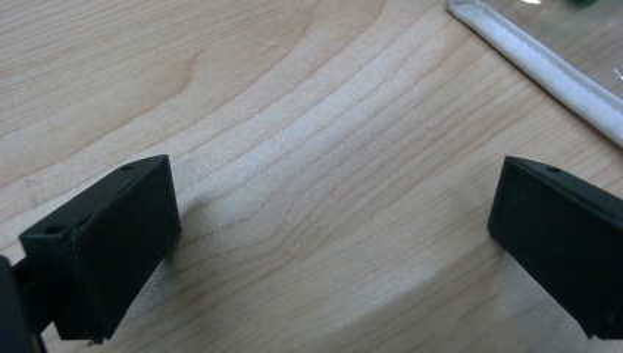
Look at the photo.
The depth at the spot at pixel <567, 168> is one hundred three millimetres.
The estimated distance from the spot at pixel <437, 81> to the spot at pixel <338, 269> is seventy-six millimetres.
The distance between the lens and the spot at pixel <338, 269> is ninety millimetres.
For the spot at pixel <587, 153> versus the spot at pixel <510, 196>, the deeper object is the spot at pixel <587, 153>.
The spot at pixel <431, 259> has a depth from the camera of ninety-one millimetres.
The spot at pixel <587, 153> lies at a distance from the spot at pixel <567, 168> of about ten millimetres.
The range from the camera to the spot at pixel <473, 77> is one hundred sixteen millimetres.
From where the picture was taken, the spot at pixel <437, 81> is about one hundred fifteen millimetres away.
